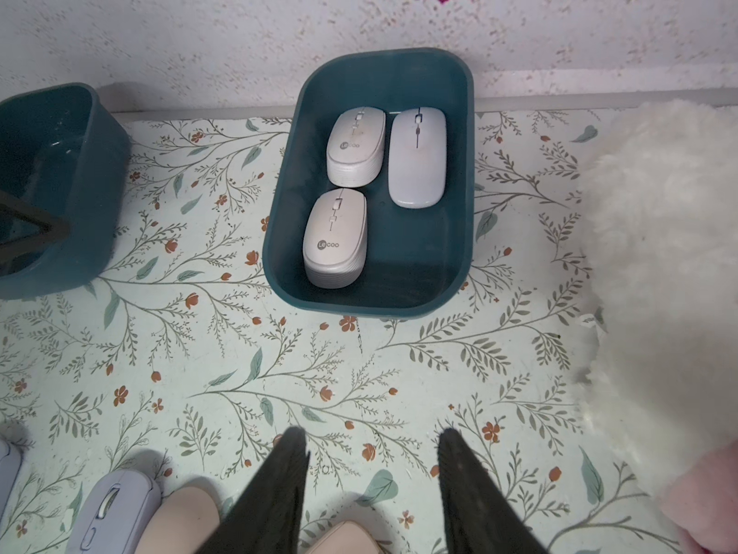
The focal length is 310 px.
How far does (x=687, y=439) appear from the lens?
0.145m

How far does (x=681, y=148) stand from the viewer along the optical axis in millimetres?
151

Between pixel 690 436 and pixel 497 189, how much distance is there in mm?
224

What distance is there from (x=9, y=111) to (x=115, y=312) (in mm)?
298

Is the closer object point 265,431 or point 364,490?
point 364,490

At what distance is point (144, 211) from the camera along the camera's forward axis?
38.9 cm

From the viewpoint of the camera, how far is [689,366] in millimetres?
149

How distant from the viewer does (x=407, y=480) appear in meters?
0.243

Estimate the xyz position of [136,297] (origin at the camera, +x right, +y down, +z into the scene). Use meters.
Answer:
(-0.260, 0.021, 0.348)

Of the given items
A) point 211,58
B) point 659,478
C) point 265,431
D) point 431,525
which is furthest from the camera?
point 211,58

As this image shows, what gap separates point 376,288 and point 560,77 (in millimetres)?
309

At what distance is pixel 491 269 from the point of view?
0.283 m

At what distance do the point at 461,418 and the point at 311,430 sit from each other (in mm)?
126

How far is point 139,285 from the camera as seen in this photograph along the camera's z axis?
353 millimetres

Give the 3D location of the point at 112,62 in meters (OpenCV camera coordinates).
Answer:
(-0.350, -0.273, 0.420)

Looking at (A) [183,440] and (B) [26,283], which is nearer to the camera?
(A) [183,440]

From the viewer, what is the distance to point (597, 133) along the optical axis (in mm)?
306

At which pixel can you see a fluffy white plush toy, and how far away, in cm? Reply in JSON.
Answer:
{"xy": [674, 263], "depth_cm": 15.2}
